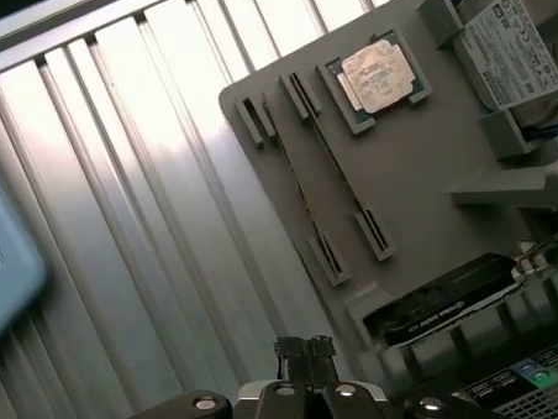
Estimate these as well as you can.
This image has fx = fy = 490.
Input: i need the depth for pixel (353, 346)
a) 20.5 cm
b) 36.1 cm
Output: b)
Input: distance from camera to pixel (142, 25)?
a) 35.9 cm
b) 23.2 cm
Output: a)
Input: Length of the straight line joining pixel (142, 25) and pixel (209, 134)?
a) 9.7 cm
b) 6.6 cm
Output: a)
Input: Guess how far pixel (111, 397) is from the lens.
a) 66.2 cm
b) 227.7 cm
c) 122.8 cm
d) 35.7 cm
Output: d)
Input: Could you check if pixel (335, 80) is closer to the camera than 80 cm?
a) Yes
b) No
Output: a)
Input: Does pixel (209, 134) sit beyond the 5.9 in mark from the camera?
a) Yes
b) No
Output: a)
